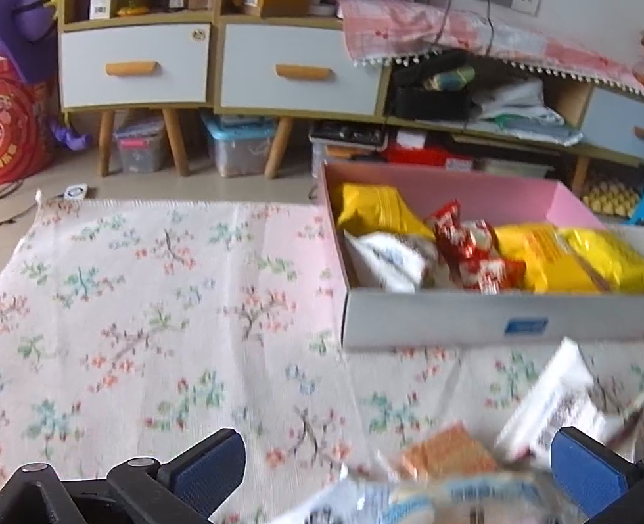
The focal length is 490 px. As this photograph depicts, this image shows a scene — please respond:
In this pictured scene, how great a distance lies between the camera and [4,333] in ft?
0.963

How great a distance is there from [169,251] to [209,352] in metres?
0.122

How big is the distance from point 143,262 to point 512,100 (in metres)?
1.075

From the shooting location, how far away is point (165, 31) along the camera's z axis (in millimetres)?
970

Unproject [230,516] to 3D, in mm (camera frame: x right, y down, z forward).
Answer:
(-47, 119, 209)

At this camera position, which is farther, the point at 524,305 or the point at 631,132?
the point at 631,132

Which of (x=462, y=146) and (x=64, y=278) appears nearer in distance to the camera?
(x=64, y=278)

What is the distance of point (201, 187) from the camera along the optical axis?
118.1 cm

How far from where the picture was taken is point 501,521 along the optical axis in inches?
7.17

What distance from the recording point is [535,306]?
0.299 m

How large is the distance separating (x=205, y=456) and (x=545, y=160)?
132.8cm

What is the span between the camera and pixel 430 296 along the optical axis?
289mm

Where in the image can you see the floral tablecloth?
(137, 321)

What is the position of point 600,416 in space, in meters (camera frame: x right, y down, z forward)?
(0.134, 0.074, 0.201)

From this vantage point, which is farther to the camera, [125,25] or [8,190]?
[8,190]

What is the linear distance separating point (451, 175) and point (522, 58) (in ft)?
2.661

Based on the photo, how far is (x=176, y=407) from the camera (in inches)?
10.31

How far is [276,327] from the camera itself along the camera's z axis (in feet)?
1.065
